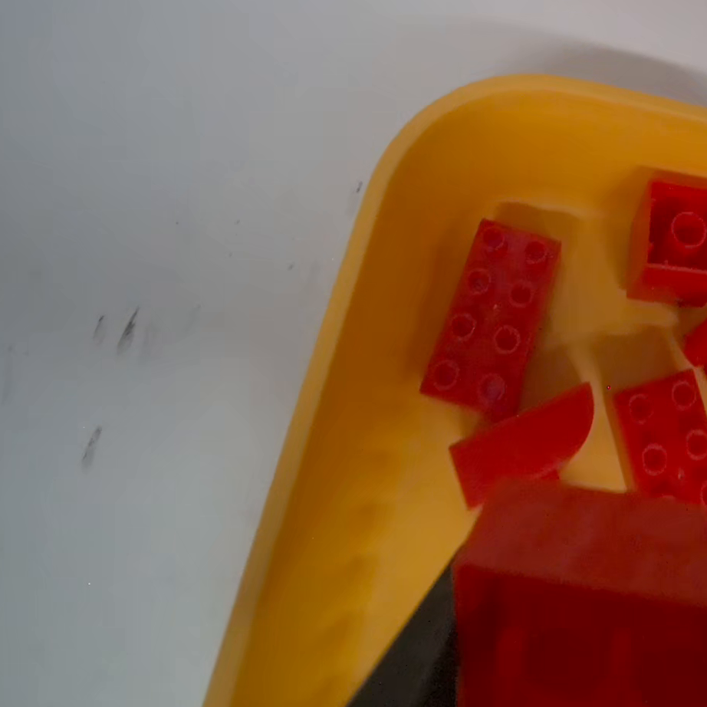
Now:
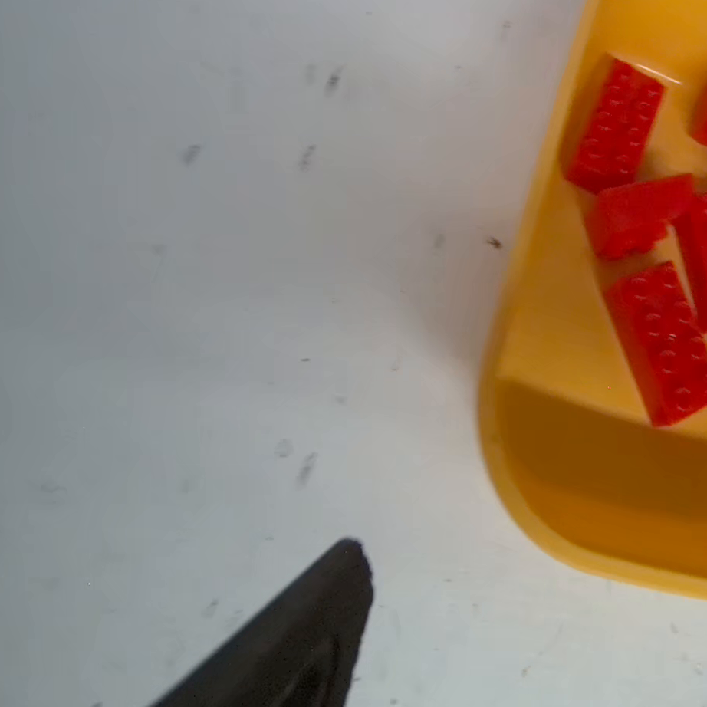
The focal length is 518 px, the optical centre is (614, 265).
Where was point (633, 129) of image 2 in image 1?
[503, 328]
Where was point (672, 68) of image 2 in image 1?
[584, 197]
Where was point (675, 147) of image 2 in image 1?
[601, 308]
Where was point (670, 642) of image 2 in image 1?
out of view
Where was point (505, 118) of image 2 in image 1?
hidden
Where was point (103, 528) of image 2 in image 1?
out of view
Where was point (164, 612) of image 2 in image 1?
out of view
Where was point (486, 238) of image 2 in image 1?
hidden
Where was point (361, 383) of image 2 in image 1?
out of view
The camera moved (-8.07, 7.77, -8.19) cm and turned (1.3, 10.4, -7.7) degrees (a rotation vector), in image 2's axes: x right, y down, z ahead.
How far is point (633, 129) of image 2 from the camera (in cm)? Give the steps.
In image 1: (503, 328)
Lens distortion: small, but non-square pixels can throw off triangulation
Depth ~ 25.0 cm
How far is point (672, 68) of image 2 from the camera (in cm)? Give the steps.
In image 1: (584, 197)
Lens distortion: small, but non-square pixels can throw off triangulation
Depth ~ 28.8 cm
